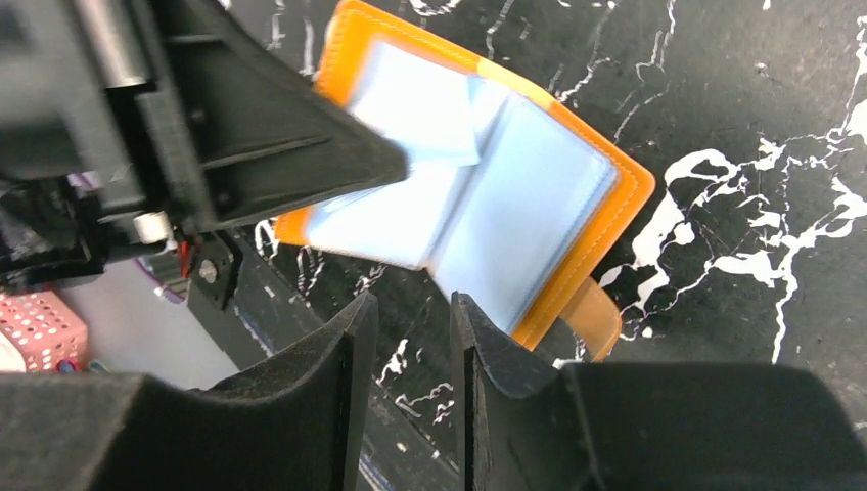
fingers to the orange-tan leather card holder near (x=533, y=205) forward along the approach axis: 42 millimeters
the orange-tan leather card holder near (x=533, y=205) side relative to gripper (left/right): Right
